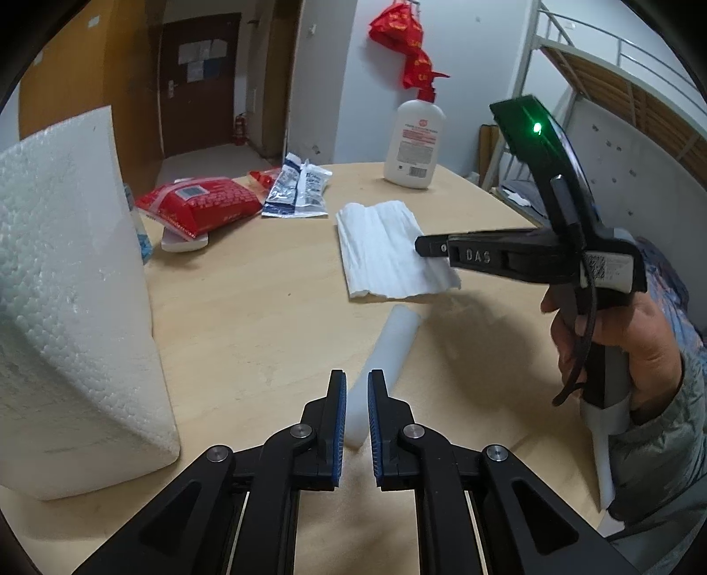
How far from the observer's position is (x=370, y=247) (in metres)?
0.247

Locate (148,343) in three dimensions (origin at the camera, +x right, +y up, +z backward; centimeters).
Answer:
(-13.0, -2.2, -13.3)

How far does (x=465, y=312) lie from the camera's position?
0.227 metres

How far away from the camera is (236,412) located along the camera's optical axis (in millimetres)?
142

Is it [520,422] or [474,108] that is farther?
[474,108]

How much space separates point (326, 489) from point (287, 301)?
15.9 cm

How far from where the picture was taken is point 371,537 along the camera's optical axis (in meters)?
0.104

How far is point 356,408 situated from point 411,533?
3.19 inches

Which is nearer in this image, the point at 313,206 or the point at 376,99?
the point at 313,206

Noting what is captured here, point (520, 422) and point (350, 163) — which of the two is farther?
point (350, 163)

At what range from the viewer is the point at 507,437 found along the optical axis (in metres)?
0.150

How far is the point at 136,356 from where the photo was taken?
0.343ft

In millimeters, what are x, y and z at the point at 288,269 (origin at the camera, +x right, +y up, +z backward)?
(-59, 34, -233)

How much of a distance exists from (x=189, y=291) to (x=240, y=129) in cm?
381.4

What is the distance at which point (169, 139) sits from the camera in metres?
2.466

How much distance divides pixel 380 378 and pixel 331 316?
98 millimetres

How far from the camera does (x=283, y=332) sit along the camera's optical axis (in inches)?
7.37
